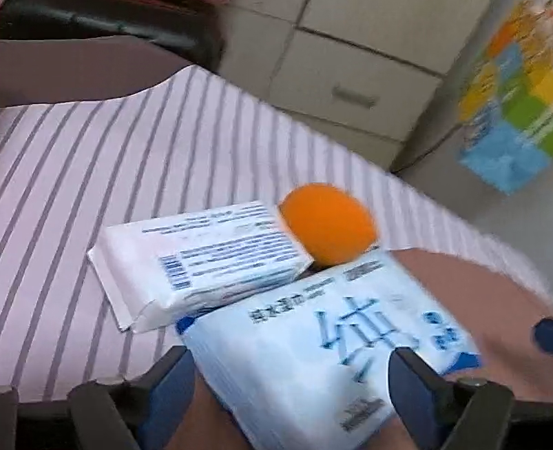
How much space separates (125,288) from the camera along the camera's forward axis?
0.19 meters

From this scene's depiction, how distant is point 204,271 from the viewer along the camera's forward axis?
197 millimetres

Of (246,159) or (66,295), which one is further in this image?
(246,159)

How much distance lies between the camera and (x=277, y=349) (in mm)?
190

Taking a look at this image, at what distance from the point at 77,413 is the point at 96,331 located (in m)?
0.10

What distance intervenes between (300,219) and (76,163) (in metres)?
0.11

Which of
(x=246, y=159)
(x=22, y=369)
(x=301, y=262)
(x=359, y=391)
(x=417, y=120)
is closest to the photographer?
(x=22, y=369)

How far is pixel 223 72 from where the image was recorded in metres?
0.97

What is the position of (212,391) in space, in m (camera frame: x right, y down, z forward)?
(-0.024, 0.062, 0.184)

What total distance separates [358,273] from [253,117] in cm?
14.5

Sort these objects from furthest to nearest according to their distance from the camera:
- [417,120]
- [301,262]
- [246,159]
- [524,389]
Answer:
1. [417,120]
2. [246,159]
3. [524,389]
4. [301,262]

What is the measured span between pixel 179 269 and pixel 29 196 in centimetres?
8.5

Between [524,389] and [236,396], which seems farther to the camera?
[524,389]

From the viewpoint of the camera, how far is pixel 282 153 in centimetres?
32.0

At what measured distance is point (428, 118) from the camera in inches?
44.53

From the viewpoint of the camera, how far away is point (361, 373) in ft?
0.63

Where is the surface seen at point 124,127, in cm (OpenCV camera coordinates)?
(-8.6, -5.5, 27.8)

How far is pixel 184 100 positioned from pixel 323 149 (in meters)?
0.10

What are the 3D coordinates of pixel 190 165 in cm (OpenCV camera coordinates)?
(-4.6, -3.2, 27.4)

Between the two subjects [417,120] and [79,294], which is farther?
[417,120]

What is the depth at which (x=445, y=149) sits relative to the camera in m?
1.02

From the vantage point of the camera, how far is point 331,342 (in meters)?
0.20

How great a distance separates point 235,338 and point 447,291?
0.15 m
